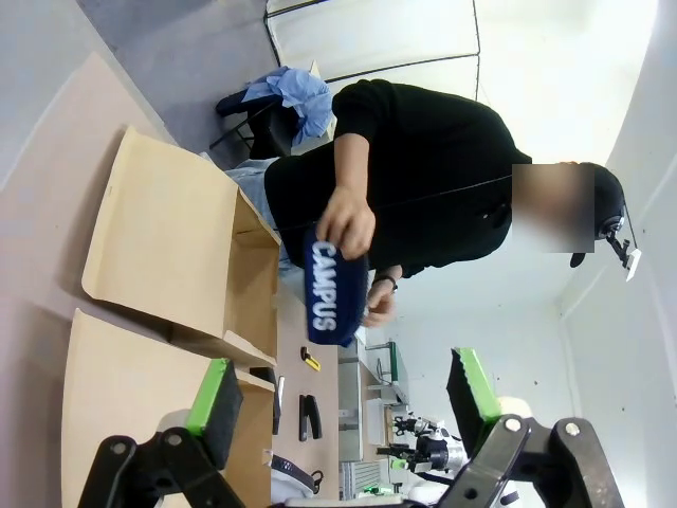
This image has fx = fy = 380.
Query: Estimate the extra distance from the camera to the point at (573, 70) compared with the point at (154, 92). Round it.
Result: 3 ft.
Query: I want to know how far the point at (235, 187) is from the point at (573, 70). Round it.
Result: 10 ft.
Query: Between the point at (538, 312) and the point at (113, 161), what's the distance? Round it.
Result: 13 ft.
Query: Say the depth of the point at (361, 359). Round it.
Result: 7 ft.
